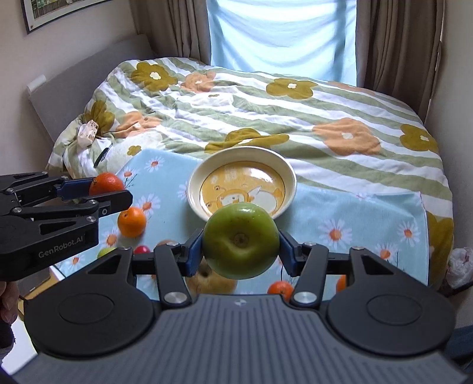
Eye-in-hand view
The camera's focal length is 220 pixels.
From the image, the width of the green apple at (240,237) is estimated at 4 centimeters.
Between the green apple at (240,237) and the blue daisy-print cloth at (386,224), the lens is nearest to the green apple.
